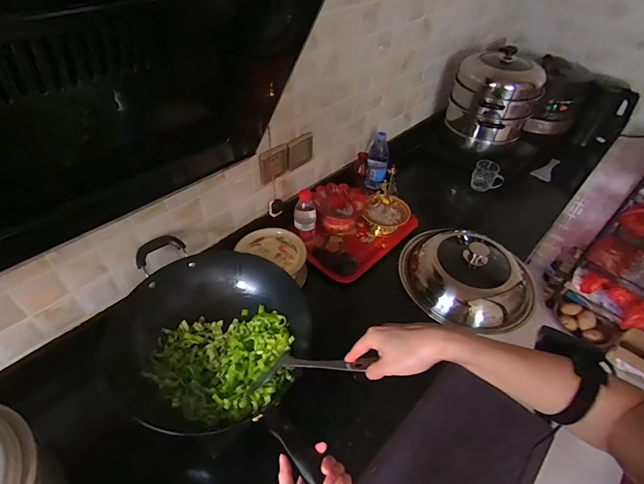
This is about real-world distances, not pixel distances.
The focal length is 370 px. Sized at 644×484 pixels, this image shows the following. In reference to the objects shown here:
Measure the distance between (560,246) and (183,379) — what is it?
2.251 m

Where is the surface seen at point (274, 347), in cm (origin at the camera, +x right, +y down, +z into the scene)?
(-9.3, 20.6, 71.6)

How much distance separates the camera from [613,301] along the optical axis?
5.771 ft

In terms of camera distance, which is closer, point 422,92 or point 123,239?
point 123,239

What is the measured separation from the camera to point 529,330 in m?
1.650

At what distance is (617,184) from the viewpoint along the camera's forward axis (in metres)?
1.817

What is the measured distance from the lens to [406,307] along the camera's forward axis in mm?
954

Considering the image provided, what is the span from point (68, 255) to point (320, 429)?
0.581 meters

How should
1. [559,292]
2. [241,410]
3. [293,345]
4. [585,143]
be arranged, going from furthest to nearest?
1. [559,292]
2. [585,143]
3. [293,345]
4. [241,410]

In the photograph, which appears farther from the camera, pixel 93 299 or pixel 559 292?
pixel 559 292

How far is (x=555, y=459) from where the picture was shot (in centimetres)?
108.7

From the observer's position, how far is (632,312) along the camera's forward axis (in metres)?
1.691

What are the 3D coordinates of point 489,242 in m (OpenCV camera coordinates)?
(0.483, 0.001, 1.051)

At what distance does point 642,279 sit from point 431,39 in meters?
1.430

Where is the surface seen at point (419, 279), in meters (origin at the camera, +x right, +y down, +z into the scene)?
(0.267, 0.104, 1.002)

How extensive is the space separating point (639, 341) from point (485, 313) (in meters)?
1.349

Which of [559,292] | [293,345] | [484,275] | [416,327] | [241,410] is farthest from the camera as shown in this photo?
[559,292]

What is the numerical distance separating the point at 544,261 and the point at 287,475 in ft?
7.467

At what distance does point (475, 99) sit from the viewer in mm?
1264

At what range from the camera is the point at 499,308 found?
0.962 meters

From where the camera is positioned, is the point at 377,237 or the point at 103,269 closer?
the point at 103,269

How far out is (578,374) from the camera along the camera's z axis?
1.306 feet

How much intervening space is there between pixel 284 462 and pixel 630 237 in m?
1.846
